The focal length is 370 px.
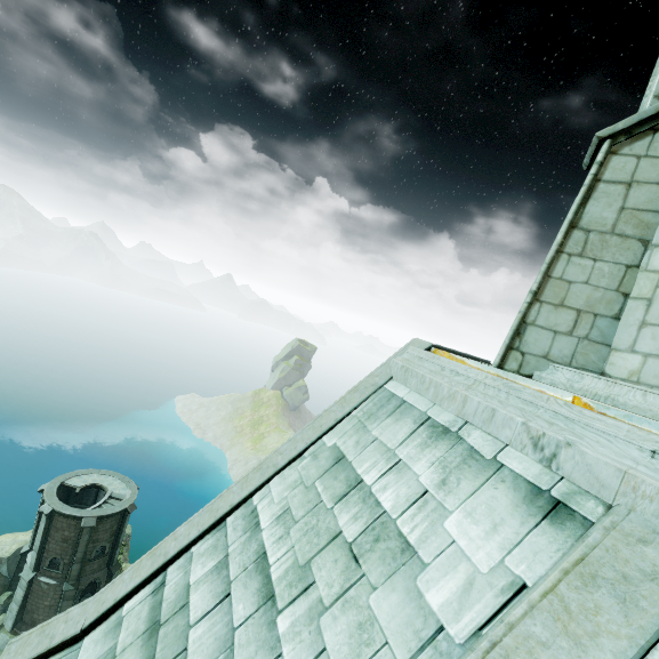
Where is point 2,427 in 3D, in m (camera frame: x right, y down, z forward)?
(-62.90, 19.07, 68.45)

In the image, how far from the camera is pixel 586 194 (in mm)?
5164

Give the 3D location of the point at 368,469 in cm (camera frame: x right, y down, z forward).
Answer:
(47, 171, 438)

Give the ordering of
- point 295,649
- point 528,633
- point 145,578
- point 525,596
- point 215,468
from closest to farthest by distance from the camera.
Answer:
point 528,633 → point 525,596 → point 295,649 → point 145,578 → point 215,468

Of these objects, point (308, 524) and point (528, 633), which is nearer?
point (528, 633)

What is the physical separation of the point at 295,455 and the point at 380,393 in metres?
1.60

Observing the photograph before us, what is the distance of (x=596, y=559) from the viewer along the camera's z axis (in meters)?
2.41

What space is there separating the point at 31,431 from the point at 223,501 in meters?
88.2

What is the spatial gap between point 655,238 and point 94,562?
38.8 m

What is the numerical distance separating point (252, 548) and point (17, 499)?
74200 mm

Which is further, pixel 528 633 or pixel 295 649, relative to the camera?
pixel 295 649

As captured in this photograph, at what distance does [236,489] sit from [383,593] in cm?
317

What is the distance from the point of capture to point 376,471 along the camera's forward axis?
429 centimetres

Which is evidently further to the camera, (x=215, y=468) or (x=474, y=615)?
(x=215, y=468)

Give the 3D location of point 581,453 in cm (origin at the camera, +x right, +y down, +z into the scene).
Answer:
(201, 100, 293)

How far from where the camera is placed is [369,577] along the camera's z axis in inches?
127

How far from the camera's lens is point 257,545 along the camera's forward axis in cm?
439

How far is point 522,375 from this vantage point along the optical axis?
5.31 metres

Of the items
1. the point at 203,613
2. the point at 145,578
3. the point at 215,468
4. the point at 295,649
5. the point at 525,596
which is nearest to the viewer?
the point at 525,596

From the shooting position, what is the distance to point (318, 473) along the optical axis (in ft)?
16.0

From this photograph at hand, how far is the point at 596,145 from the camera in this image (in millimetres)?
5231

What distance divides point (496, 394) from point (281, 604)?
311 centimetres

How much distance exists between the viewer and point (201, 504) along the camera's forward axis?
63514 mm
